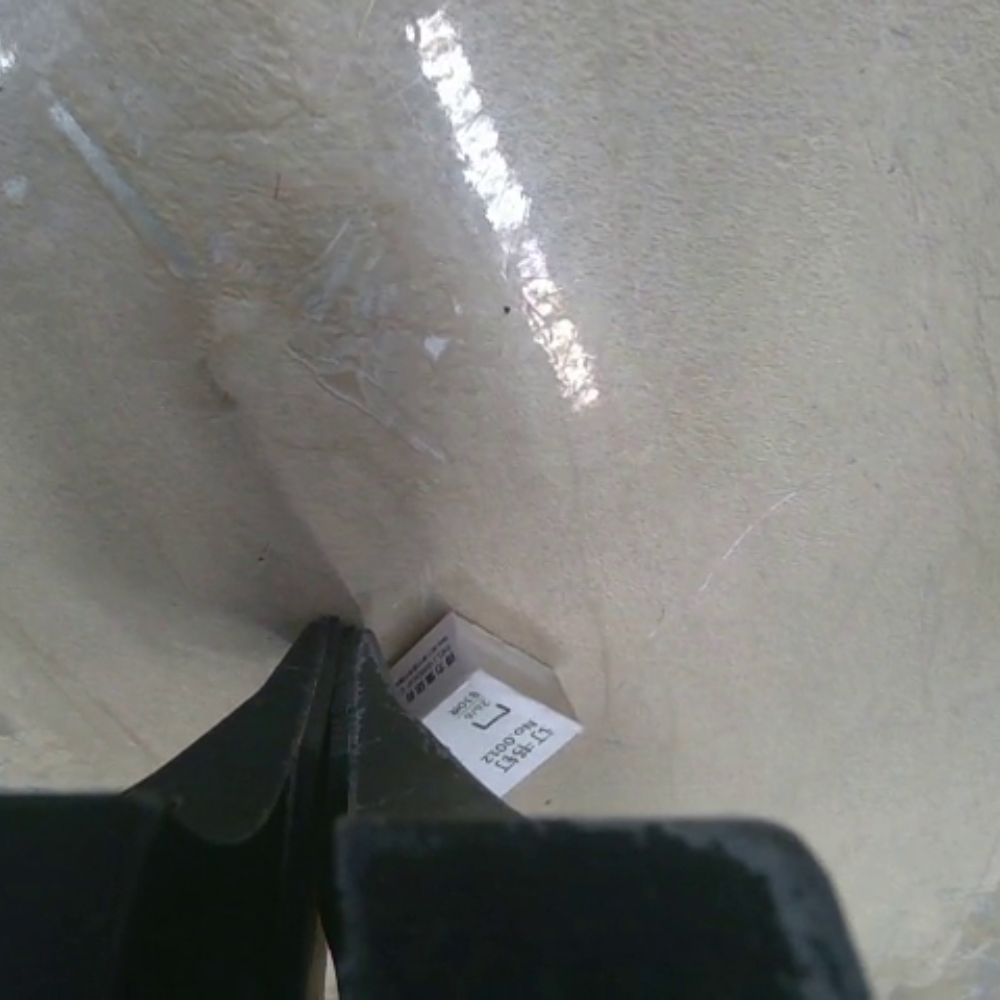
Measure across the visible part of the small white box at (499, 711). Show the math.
Physical span ≈ 3.3 cm
Edges: (423, 638), (548, 758)
Apparent span = √((548 − 423)² + (758 − 638)²) = 173 px
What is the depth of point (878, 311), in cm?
12.9
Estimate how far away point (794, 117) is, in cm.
11.1
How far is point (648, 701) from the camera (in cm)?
17.2
